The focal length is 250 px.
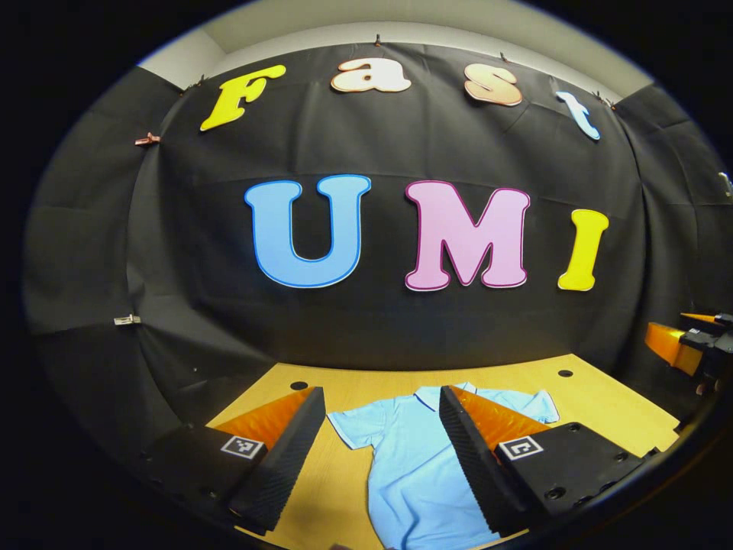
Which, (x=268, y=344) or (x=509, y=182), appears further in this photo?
(x=268, y=344)

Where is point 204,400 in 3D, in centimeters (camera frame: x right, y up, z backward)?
(-56.0, -46.4, -58.4)

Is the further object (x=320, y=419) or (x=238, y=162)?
(x=238, y=162)

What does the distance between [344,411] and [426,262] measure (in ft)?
1.51

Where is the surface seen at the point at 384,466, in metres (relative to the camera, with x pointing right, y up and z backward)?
(0.020, -0.386, -0.310)

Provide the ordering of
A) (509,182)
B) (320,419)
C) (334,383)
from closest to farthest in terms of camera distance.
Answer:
(320,419), (509,182), (334,383)

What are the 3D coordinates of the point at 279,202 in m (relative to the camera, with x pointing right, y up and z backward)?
(-0.226, 0.209, -0.584)

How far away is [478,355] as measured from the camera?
66.6cm

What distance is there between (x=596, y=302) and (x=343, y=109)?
109.5 centimetres

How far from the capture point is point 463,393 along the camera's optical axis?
125 millimetres

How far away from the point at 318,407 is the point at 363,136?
659mm

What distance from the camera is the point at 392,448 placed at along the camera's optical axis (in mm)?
365

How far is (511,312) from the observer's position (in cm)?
61.8

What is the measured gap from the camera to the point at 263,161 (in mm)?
571

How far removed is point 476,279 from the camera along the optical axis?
1.967ft

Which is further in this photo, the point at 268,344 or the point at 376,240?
the point at 268,344

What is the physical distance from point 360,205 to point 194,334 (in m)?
0.66

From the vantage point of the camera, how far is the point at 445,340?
660mm

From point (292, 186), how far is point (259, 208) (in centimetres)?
10.5

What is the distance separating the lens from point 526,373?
0.59m

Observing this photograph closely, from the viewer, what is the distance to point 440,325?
0.65 metres

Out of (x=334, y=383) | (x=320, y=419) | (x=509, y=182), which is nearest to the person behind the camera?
(x=320, y=419)

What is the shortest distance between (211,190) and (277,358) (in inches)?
24.87
